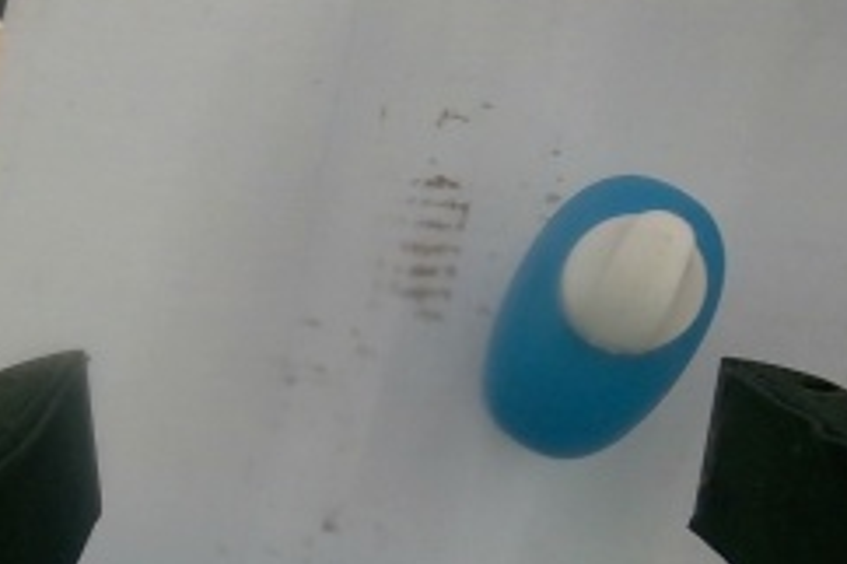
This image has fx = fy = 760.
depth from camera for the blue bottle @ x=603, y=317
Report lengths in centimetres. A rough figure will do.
18 centimetres
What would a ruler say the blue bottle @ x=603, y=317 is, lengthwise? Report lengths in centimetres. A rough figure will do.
8 centimetres
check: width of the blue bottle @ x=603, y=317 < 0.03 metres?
nope
